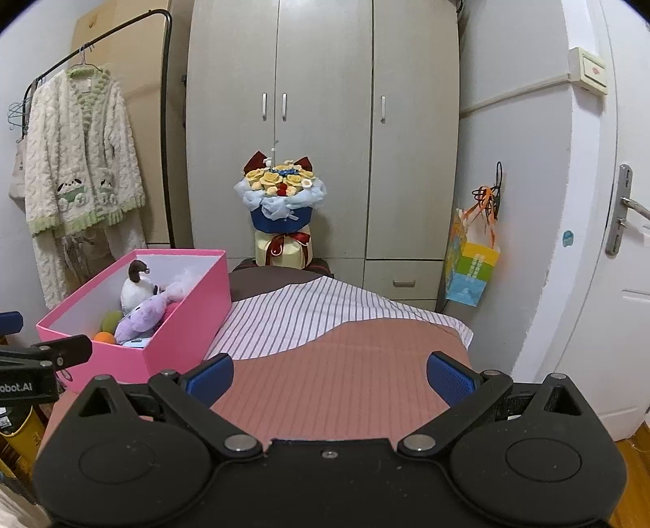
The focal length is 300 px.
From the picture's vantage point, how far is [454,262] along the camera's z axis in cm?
83.1

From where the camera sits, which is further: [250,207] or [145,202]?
[145,202]

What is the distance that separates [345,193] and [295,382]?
862 mm

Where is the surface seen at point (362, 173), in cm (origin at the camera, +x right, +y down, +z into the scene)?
(12.6, -42.4, 105.9)

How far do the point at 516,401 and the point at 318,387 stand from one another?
327mm

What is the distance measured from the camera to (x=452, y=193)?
109.3 centimetres

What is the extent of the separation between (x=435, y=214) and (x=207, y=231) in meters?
0.912

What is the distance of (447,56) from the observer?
0.843 meters

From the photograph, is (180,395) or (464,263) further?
(464,263)

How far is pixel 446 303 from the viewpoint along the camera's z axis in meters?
1.315

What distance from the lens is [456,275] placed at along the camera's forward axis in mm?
803

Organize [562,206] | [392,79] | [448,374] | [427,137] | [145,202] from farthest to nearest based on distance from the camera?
[145,202] > [427,137] > [392,79] > [562,206] > [448,374]

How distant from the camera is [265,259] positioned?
0.962m

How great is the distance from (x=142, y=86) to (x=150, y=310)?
1201 mm

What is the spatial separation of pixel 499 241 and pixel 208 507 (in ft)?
2.994

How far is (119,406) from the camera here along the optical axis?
61 mm

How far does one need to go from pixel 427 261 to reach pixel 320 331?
87.0cm

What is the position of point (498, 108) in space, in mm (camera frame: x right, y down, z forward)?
(530, -562, 714)

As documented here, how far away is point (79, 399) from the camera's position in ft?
0.199

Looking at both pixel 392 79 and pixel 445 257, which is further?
pixel 445 257

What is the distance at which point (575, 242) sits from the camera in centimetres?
49.6

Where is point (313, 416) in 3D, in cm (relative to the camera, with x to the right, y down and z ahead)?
(-1.8, 15.0, 33.2)

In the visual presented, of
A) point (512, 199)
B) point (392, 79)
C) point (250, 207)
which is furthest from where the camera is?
point (392, 79)
